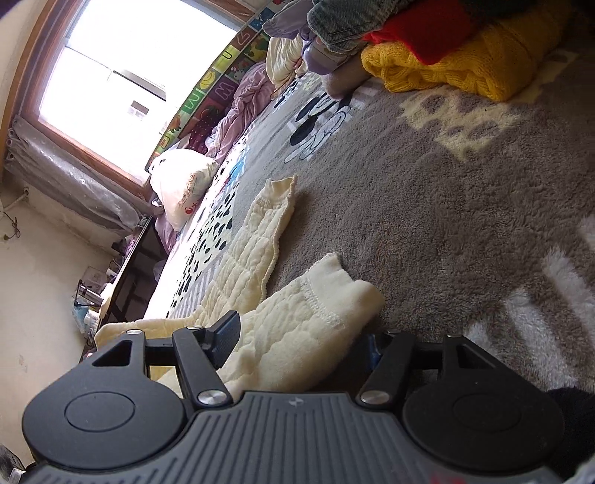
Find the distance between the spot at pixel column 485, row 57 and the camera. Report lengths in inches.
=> 4 inches
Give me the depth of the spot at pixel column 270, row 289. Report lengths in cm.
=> 25 centimetres
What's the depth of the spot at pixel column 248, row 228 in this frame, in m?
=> 0.34 metres
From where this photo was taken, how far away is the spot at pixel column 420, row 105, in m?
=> 0.20 metres
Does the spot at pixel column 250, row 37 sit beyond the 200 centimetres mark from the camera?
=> no
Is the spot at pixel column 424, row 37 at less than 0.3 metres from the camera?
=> yes
